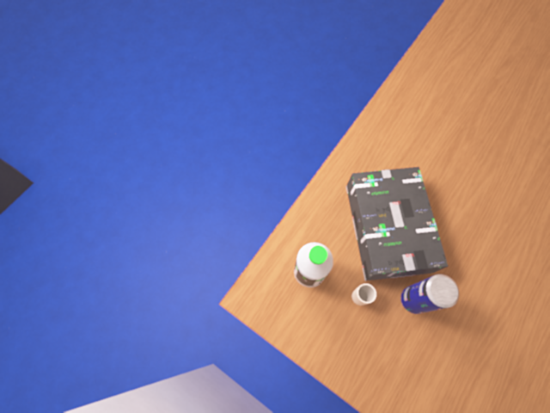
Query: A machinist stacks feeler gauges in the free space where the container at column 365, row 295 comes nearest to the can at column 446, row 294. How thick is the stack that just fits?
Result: ~6 cm.
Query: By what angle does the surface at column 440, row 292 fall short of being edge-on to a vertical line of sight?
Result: ~90 deg.
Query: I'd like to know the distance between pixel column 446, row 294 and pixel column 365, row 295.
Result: ~16 cm.
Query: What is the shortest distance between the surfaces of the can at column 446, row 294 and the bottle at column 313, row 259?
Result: ~15 cm.
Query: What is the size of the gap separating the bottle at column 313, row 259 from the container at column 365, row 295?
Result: ~6 cm.
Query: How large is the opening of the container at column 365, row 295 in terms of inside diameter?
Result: ~3 cm.
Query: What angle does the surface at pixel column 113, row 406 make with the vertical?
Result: ~0 deg.
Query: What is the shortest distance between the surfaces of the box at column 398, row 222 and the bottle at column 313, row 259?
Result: ~8 cm.
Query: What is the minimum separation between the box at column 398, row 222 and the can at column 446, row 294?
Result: ~2 cm.
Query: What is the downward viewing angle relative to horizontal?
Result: ~69 deg.
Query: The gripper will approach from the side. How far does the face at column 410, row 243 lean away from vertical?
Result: ~90 deg.
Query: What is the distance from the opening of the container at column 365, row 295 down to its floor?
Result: ~5 cm.
